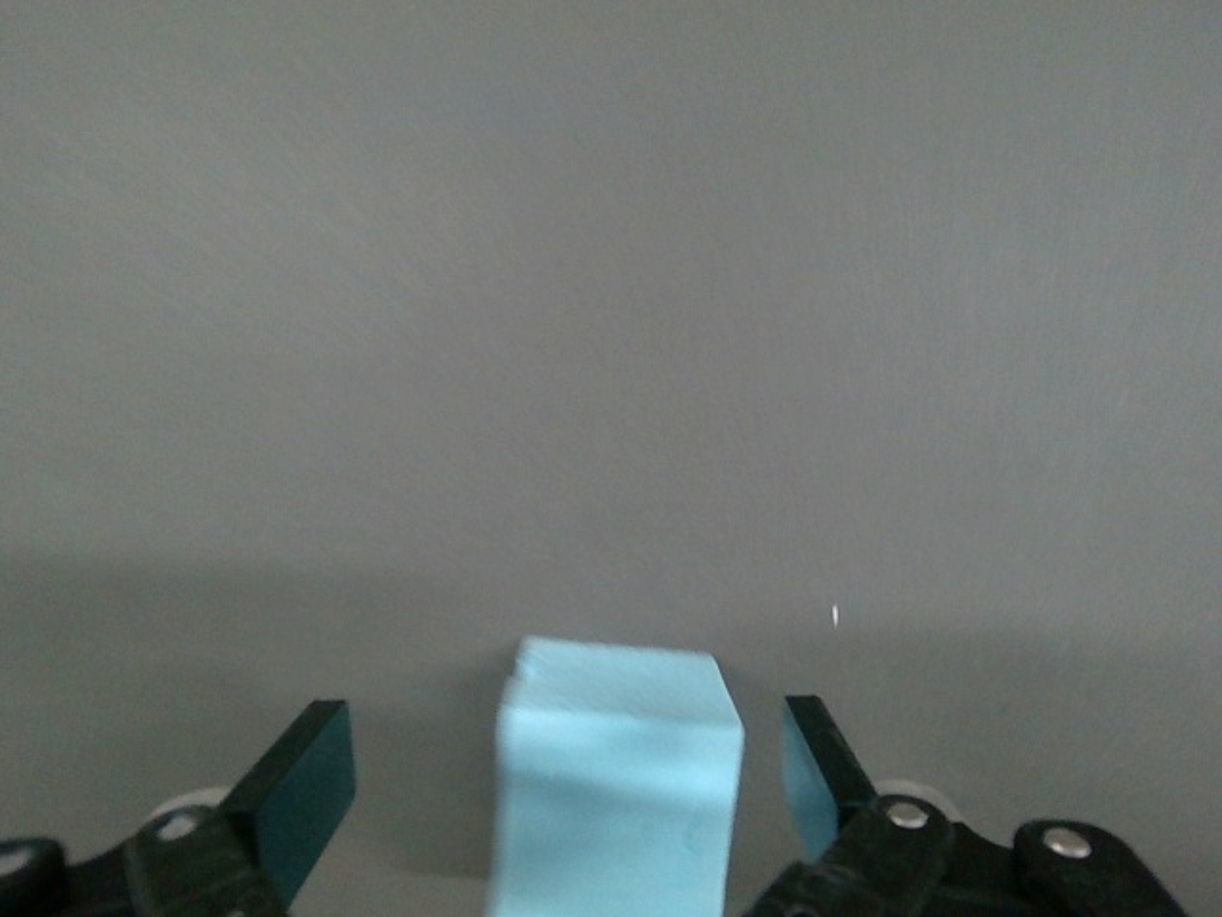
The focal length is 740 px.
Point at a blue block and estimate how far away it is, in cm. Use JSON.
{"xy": [615, 772], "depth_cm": 16.4}
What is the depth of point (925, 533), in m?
0.211
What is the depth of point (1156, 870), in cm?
21.5
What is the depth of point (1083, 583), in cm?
21.1
